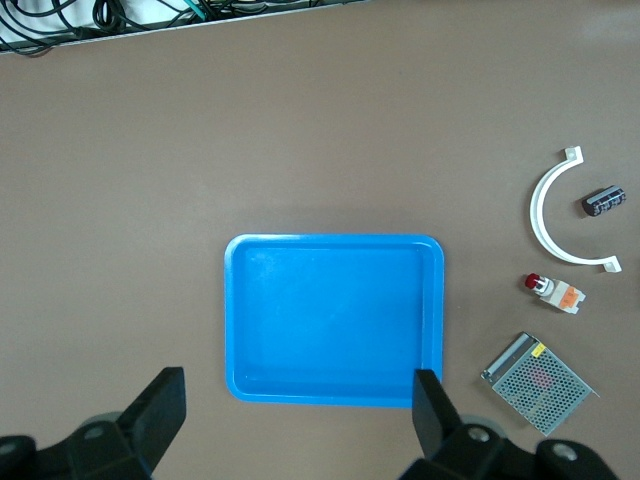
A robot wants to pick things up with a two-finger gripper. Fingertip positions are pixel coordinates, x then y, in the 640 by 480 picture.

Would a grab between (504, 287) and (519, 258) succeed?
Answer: No

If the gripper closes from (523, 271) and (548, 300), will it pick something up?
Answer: No

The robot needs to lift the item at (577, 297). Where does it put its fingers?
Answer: [[541, 307], [559, 274]]

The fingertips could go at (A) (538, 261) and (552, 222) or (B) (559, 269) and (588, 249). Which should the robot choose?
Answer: A

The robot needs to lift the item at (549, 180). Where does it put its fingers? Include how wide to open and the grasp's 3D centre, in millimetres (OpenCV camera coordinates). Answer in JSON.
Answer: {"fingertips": [[525, 233], [547, 225]], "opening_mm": 34, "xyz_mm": [328, -23, 592]}

